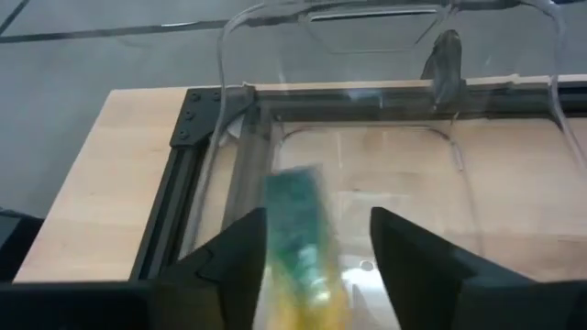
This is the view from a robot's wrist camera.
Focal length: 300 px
Tell me how far into the scene point column 138, row 215 sits, measured from the camera. Report lengths in inches. Just the number.
9.4
So how far away from us is point column 421, row 170 in this picture? Report lengths in inches. Just the number.
8.9
Estimate how far point column 450, row 313 lies from point column 421, row 170 in the physical scene. Report lengths in inches. Just the number.
7.1
Please tell me the depth of point column 124, row 212 as seen from the camera. Report lengths in inches. Just the number.
9.5
Of point column 450, row 313 and point column 80, row 47, which has the smaller depth?
point column 450, row 313
Quick one: depth of point column 308, row 119? Report lengths in inches. Just the number.
10.3
Estimate the camera's range to point column 537, row 287. Report lengths in inches. Just the number.
1.7
Between point column 537, row 287 and point column 124, row 212, how far is it? Report lengths in inches. Just the number.
10.5
